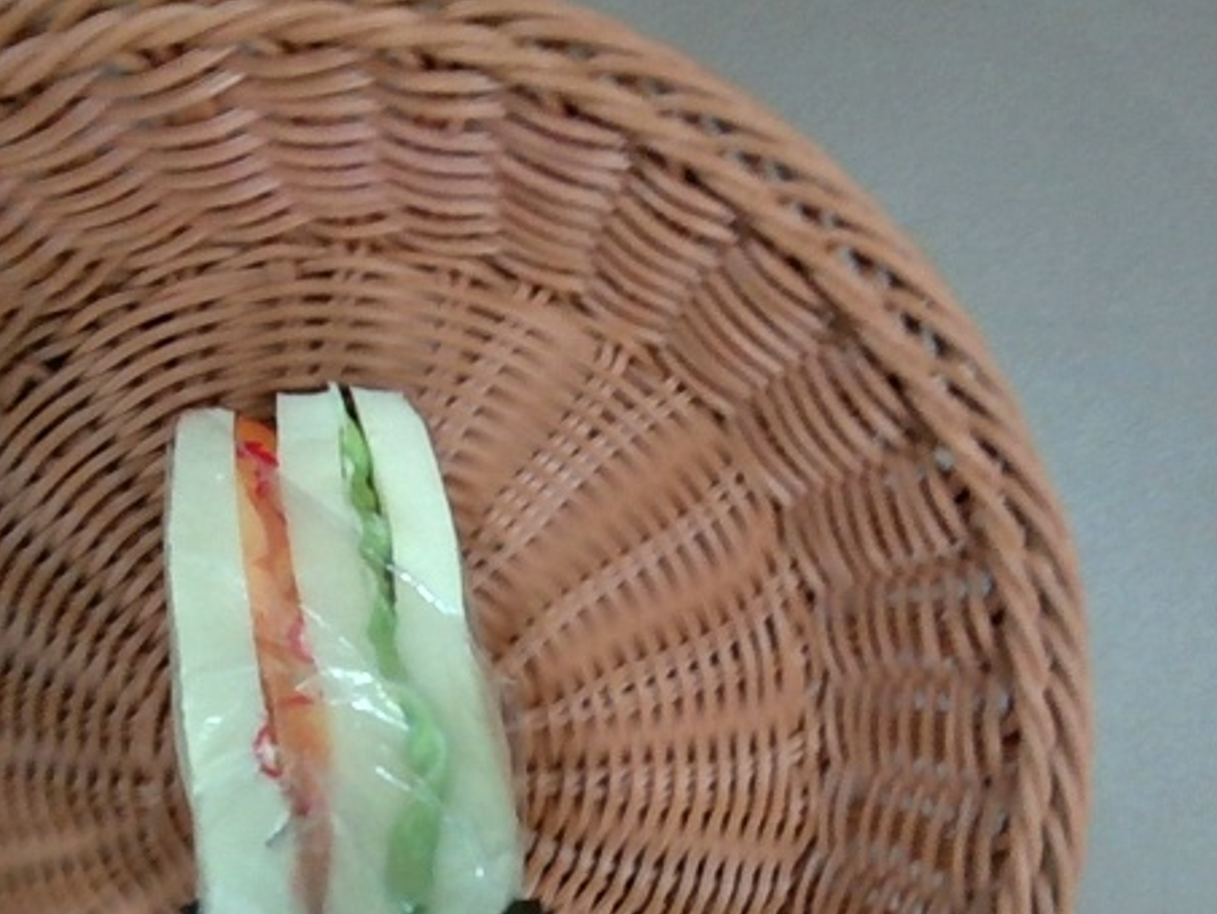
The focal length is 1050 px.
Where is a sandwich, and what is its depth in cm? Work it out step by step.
Position in the image: (337, 713)
Opposite edges: (195, 819), (511, 804)
Apparent size = √((511 - 195)² + (819 - 804)²) = 316 px
Real size ≈ 4.8 cm
Depth = focal length · real size / apparent size = 1050 · 4.8 / 316 = 15.9 cm
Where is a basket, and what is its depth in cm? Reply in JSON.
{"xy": [116, 200], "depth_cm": 19.8}
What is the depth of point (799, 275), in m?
0.178
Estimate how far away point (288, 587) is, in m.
0.171
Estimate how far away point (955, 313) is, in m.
0.174
